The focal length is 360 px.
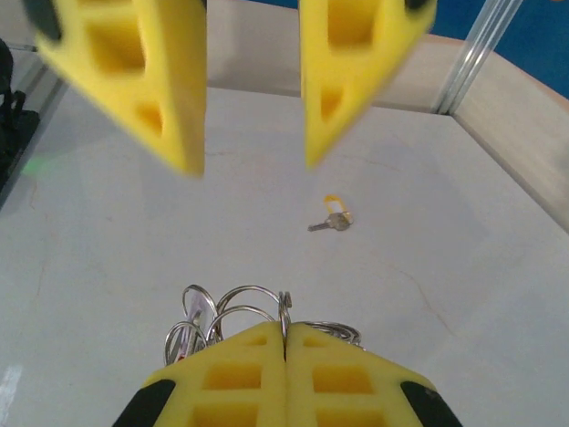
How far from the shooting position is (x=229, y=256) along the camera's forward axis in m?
0.355

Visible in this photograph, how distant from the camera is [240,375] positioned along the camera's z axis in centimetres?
7.2

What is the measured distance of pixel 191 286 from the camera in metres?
0.312

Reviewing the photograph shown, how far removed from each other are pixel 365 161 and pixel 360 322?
0.283 m

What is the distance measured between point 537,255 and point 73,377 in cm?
52.8

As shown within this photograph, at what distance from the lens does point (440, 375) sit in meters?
0.309

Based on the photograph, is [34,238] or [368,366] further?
[34,238]

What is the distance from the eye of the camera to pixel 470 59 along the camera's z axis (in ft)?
2.382

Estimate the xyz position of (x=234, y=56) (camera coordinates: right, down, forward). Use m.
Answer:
(-0.091, -0.287, 0.651)

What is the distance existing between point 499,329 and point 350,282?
0.157m

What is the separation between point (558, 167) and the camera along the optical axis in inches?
22.41

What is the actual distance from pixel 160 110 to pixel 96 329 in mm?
259

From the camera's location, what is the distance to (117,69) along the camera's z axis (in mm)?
74

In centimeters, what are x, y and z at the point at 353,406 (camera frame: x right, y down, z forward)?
(1.1, 3.2, 5.9)

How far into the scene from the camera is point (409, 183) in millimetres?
525

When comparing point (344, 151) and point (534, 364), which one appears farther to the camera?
point (344, 151)

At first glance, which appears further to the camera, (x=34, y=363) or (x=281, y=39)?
(x=281, y=39)

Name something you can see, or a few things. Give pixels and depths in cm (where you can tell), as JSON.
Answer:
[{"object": "keyring", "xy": [248, 296]}, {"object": "table", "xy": [447, 268], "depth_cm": 40.9}]
